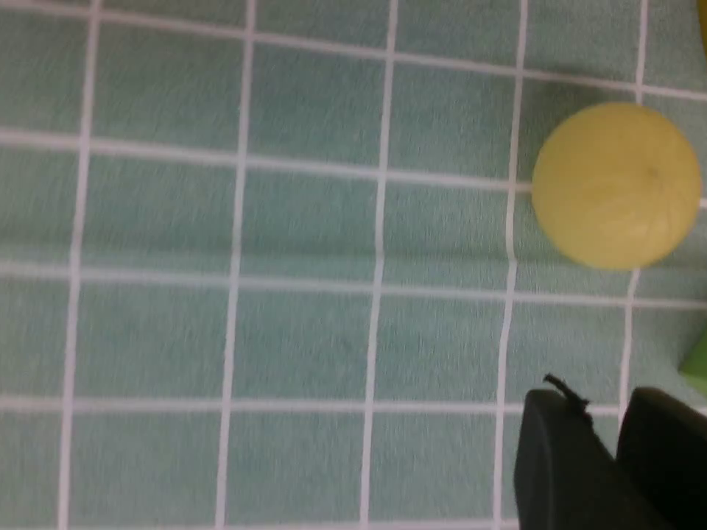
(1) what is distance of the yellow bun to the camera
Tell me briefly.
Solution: The camera depth at the yellow bun is 0.206 m.
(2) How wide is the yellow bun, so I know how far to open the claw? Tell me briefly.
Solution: The yellow bun has a width of 0.052 m.
